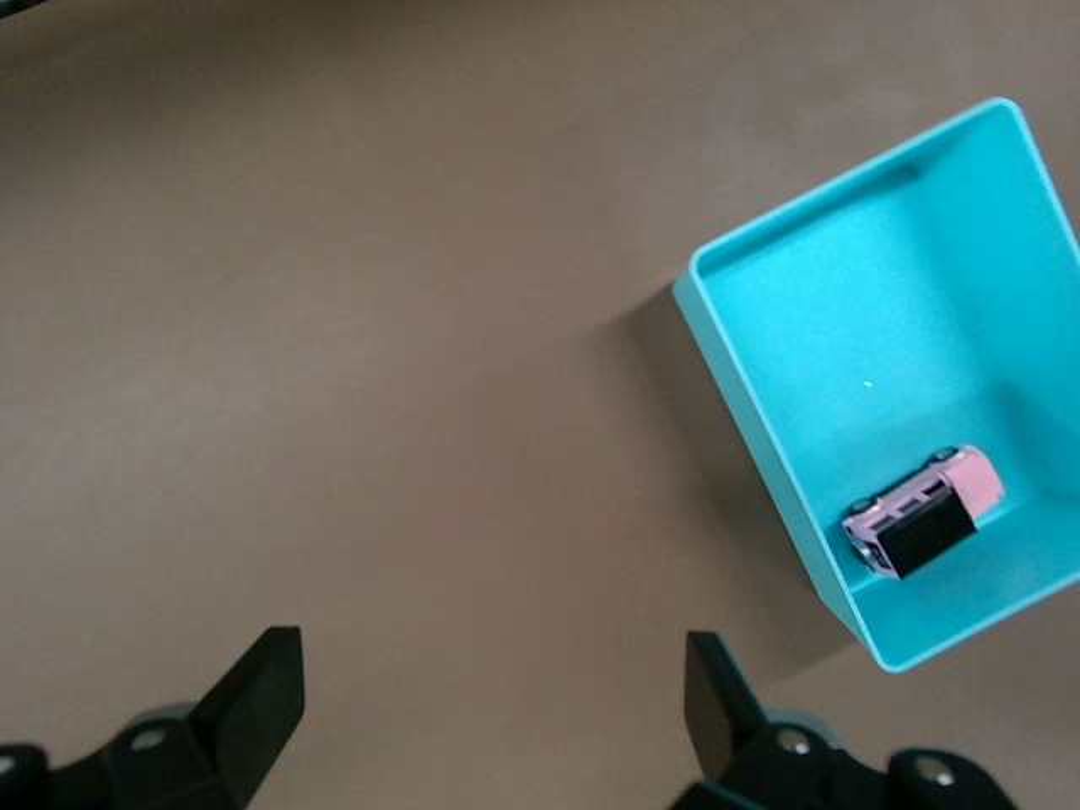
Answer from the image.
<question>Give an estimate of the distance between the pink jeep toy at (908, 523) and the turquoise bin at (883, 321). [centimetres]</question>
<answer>~16.5 centimetres</answer>
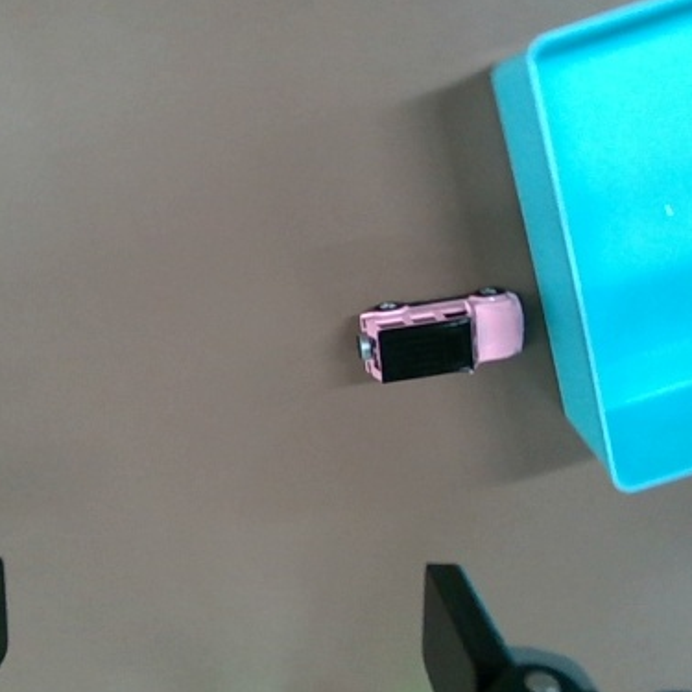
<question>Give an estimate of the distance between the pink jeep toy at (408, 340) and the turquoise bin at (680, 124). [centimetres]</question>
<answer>~26.8 centimetres</answer>
